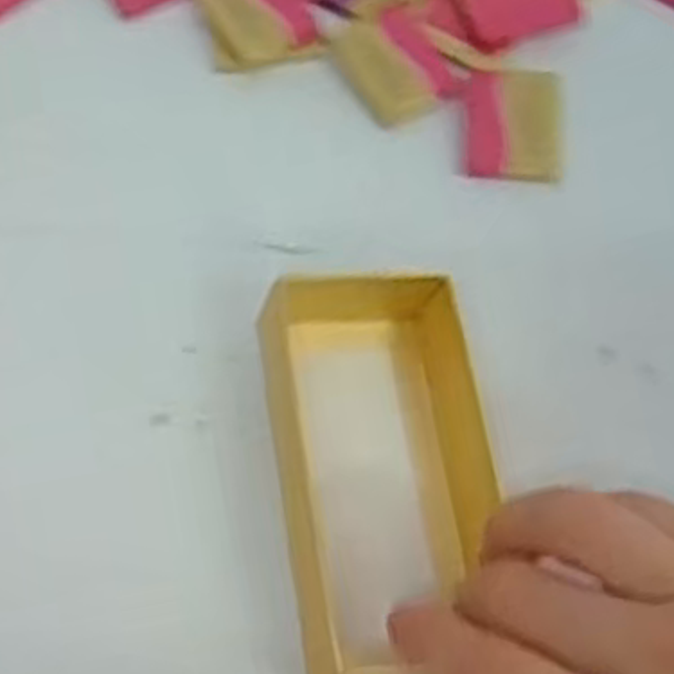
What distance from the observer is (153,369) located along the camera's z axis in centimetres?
35.7

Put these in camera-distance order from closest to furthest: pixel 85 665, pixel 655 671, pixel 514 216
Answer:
pixel 655 671, pixel 85 665, pixel 514 216

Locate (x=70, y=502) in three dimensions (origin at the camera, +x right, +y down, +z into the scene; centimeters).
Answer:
(-8.1, 5.0, 33.5)

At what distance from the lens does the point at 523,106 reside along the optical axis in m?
0.394

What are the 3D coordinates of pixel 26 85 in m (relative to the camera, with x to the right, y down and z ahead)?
(-0.111, -0.090, 0.396)

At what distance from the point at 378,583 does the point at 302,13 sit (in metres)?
0.204

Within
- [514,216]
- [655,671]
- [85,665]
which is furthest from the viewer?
[514,216]

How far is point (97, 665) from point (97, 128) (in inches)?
7.23

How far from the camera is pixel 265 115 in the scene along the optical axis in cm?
39.4

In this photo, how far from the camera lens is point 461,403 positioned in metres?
0.332

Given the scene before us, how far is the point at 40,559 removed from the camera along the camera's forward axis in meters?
0.326

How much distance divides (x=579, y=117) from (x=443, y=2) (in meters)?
0.064

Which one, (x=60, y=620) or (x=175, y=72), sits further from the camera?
(x=175, y=72)

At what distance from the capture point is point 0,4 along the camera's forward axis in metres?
0.407

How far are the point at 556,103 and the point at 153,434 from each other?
0.178 m

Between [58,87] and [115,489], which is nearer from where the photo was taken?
[115,489]

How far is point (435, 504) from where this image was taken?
34.0 centimetres

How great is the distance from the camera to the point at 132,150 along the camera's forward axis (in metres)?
0.389

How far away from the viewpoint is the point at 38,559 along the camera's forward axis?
0.326 meters

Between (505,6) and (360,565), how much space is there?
204 mm

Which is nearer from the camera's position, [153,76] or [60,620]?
[60,620]

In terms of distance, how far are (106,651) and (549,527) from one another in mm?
134

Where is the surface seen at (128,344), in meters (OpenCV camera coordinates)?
(-0.068, 0.002, 0.361)
